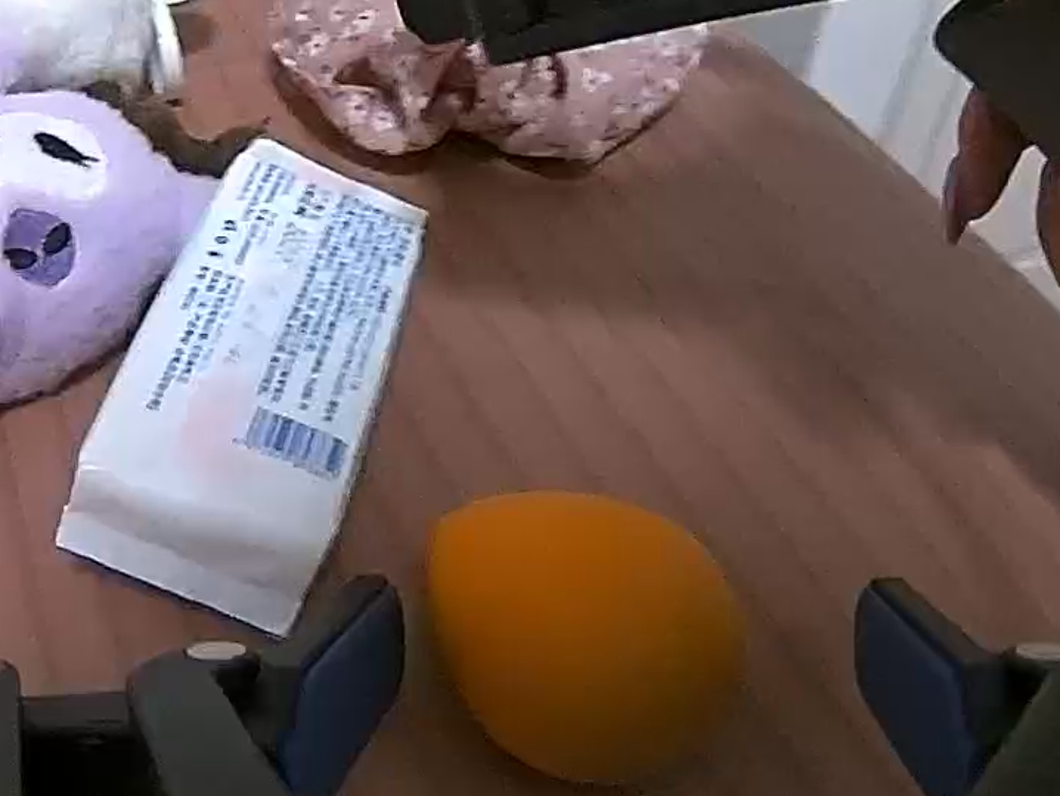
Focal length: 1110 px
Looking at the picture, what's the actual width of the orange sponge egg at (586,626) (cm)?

4.5 cm

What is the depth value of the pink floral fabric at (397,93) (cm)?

24.2 cm

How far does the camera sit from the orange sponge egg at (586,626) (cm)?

15.0 cm

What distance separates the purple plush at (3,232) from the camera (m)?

0.175 m

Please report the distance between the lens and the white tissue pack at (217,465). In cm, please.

15.8 cm

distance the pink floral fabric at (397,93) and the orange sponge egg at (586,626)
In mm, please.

140 mm

